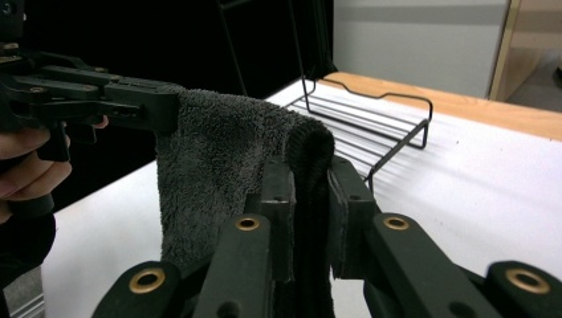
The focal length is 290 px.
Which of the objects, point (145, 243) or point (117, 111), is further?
point (145, 243)

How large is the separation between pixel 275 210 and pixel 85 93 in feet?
0.46

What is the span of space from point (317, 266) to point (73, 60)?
0.708 ft

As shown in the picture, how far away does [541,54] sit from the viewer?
5.024 ft

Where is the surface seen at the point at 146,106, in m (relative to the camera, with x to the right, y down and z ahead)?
(-0.077, -0.030, 0.164)

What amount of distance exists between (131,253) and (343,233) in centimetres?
30.9

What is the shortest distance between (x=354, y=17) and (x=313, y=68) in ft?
1.38

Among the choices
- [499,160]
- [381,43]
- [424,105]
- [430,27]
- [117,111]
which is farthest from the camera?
[381,43]

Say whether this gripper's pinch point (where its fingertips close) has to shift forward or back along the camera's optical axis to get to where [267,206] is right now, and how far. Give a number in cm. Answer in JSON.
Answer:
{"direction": "back", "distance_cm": 4.0}

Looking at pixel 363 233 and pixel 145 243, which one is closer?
pixel 363 233

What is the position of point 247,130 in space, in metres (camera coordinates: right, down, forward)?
(-0.015, -0.013, 0.131)

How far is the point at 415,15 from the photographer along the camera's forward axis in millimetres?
1322

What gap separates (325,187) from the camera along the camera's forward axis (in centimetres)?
9.2

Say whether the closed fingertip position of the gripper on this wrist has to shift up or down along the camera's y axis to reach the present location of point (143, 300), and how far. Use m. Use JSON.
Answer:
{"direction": "down", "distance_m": 0.018}

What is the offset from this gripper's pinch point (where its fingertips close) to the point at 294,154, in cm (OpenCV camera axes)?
(-0.4, -0.8, -1.9)

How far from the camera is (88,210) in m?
0.39

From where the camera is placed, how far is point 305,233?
8.9cm

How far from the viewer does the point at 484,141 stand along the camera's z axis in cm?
33.5

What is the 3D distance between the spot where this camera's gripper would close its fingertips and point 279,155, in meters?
0.01

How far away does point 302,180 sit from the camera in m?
0.09

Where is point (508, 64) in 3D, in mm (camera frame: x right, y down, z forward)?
(966, -401, 1211)

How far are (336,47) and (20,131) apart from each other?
5.876 feet

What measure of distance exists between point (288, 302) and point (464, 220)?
0.786 feet

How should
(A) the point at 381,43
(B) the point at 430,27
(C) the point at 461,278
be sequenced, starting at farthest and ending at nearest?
(A) the point at 381,43
(B) the point at 430,27
(C) the point at 461,278

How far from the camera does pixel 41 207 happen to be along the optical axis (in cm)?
20.8

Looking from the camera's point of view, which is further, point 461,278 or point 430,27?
point 430,27

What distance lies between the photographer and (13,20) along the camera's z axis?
0.18 meters
